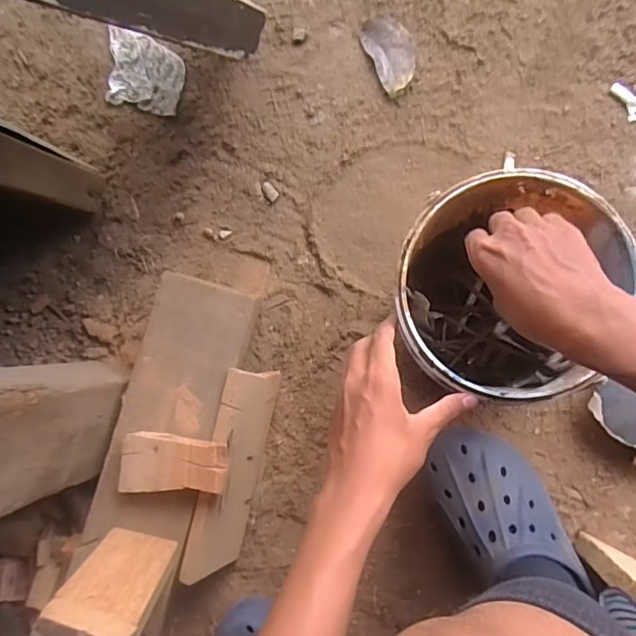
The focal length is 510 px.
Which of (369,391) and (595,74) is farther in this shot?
(595,74)

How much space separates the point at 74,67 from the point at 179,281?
353mm

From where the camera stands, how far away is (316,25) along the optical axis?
621 mm

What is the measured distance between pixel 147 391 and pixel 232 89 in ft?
1.24

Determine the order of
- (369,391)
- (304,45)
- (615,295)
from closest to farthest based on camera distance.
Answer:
(615,295)
(369,391)
(304,45)

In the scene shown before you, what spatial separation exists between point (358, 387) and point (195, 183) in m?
0.39

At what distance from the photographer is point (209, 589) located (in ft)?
1.94

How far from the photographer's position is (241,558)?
0.59 metres

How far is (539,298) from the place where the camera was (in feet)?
1.08

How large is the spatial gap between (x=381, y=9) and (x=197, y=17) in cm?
24.8

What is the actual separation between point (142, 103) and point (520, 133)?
0.46 metres

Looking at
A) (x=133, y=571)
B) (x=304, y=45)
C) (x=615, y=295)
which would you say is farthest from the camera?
(x=304, y=45)

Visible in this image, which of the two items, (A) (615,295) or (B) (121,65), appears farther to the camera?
(B) (121,65)

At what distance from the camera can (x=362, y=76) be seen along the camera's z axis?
1.983 ft

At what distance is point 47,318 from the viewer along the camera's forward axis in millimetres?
656

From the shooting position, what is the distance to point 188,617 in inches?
23.21

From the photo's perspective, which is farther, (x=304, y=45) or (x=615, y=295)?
(x=304, y=45)

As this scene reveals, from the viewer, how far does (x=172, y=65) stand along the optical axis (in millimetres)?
641

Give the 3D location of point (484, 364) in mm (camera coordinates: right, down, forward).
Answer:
(162, 46, 487)

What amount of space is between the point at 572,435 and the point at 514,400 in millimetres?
221

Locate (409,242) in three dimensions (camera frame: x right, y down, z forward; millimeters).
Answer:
(73, -60, 403)

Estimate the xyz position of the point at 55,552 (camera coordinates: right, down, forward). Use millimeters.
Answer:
(-298, 267, 576)

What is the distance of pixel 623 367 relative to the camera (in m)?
0.29
